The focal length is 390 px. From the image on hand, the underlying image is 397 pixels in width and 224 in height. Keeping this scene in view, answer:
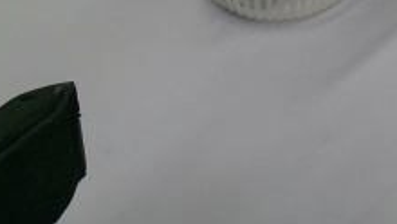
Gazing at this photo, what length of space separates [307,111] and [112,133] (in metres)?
0.104

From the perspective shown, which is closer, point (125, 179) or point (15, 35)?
point (125, 179)

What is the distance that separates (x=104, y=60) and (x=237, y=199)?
12.5 centimetres

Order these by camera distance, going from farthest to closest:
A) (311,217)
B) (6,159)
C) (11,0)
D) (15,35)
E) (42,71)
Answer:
(11,0), (15,35), (42,71), (311,217), (6,159)

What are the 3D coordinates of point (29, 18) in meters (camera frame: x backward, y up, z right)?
(-0.284, 0.064, -0.115)

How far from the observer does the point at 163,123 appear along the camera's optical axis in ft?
0.698

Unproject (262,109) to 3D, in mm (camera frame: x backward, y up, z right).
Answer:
(-209, 1, 35)

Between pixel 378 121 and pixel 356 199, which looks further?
pixel 378 121

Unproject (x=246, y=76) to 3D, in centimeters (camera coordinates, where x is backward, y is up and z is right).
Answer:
(-22.5, 2.0, 2.8)

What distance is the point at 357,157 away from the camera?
0.601ft

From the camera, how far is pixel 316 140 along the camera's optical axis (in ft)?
0.633

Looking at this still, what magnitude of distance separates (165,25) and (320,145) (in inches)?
5.14

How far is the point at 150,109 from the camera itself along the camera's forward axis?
8.65 inches

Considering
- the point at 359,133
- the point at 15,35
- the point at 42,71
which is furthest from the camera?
the point at 15,35

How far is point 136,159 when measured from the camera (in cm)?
20.1

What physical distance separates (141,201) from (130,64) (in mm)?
91

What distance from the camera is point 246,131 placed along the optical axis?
0.663 feet

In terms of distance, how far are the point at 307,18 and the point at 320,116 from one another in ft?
0.261

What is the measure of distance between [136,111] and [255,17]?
0.096 metres

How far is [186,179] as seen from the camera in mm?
190

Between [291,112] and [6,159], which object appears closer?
[6,159]

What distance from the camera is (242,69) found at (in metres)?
0.229

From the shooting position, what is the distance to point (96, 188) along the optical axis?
0.195m
